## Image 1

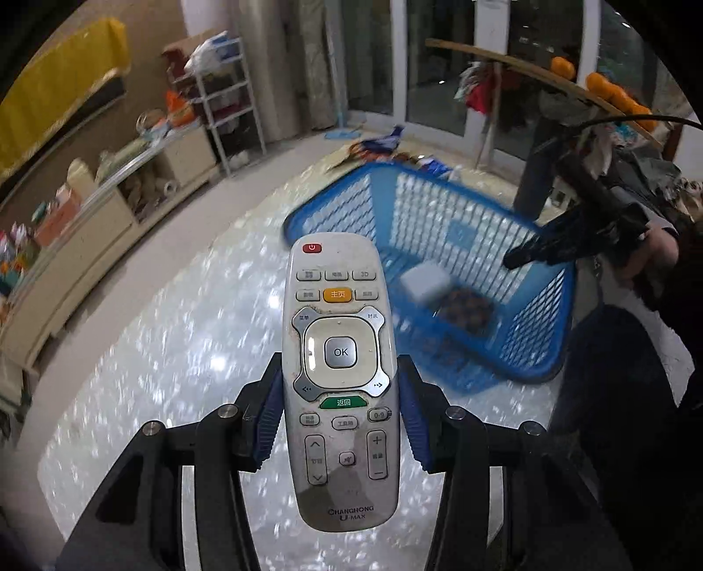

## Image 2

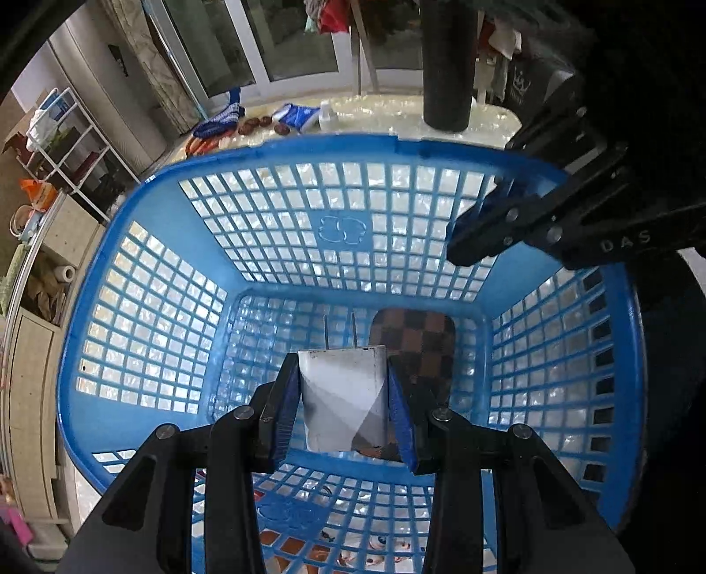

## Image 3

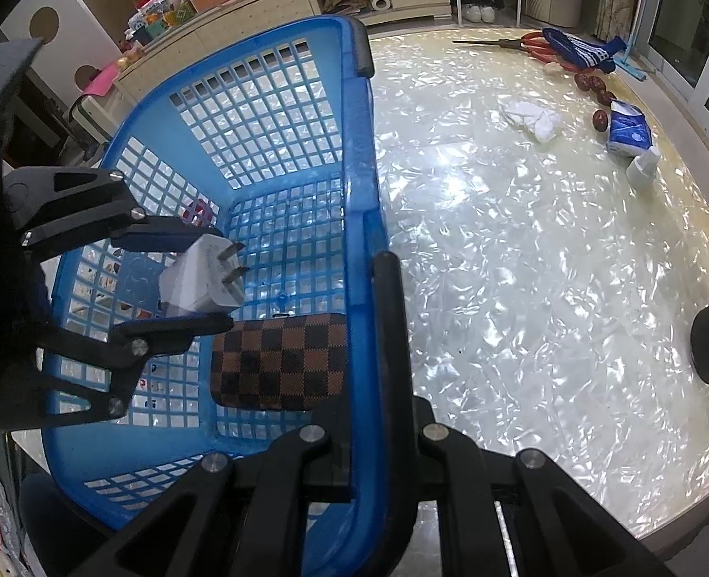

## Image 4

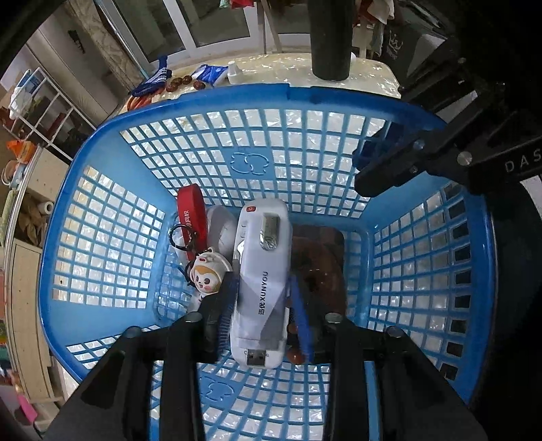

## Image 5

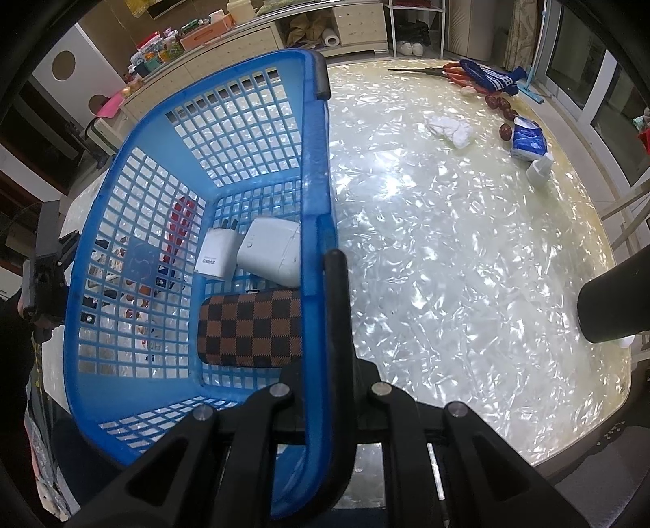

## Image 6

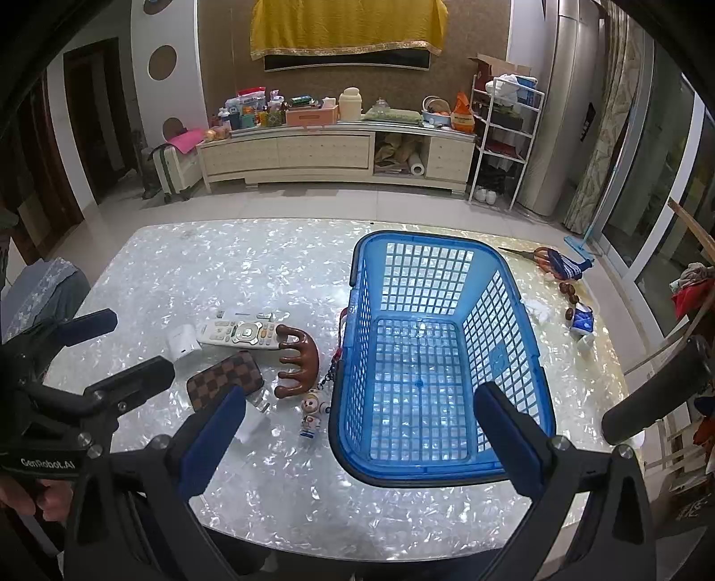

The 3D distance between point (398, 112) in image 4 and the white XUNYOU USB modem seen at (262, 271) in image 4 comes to 11 centimetres.
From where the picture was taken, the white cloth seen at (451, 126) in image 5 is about 23 centimetres away.
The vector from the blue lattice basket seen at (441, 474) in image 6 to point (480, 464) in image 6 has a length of 3 centimetres.
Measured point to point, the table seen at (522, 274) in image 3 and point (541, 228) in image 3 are 4 centimetres apart.
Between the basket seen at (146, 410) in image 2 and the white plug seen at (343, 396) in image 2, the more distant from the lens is the basket.
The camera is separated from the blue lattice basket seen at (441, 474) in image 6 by 16 centimetres.
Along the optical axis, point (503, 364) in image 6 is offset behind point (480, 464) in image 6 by 11 centimetres.
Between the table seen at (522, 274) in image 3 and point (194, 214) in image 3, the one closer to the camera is the table seen at (522, 274) in image 3.
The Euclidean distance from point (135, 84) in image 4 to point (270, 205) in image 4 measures 189 centimetres.
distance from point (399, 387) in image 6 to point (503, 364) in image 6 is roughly 13 centimetres
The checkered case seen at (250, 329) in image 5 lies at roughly 19 centimetres from the camera.
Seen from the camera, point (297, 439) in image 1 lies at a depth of 9 centimetres.
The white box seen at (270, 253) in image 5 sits 19 centimetres from the camera.
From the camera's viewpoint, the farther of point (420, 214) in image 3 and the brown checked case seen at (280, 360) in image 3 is point (420, 214) in image 3.
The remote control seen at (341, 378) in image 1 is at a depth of 10 centimetres.
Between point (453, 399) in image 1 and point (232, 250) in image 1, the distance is 41 centimetres.
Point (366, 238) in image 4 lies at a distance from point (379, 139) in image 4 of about 11 centimetres.
